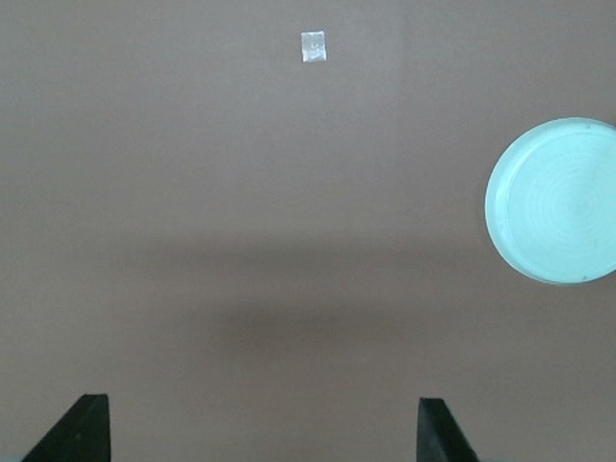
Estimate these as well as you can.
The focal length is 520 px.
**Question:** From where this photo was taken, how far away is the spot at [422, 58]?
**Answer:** About 53.5 centimeters.

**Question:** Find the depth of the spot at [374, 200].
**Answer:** About 56.6 centimeters.

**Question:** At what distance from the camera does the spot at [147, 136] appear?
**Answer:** About 55.4 centimeters.

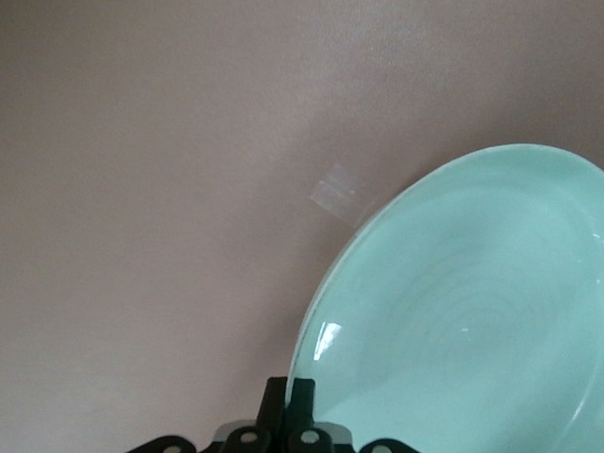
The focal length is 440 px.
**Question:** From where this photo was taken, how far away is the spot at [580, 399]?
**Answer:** About 20.1 centimeters.

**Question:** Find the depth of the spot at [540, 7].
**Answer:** About 19.5 centimeters.

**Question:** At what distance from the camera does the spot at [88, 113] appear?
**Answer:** About 24.2 centimeters.

